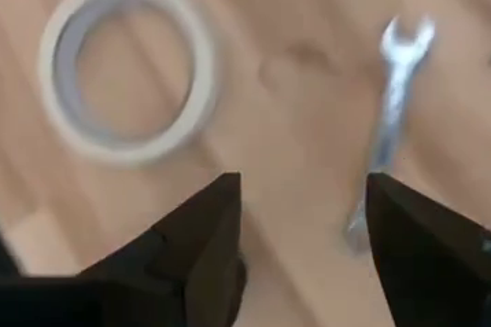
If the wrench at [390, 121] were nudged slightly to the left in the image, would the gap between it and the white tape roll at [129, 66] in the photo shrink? yes
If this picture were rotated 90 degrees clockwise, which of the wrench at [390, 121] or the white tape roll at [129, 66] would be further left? the wrench
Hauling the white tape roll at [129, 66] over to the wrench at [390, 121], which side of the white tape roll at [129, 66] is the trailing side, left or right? left
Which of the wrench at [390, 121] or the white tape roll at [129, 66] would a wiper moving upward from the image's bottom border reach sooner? the wrench
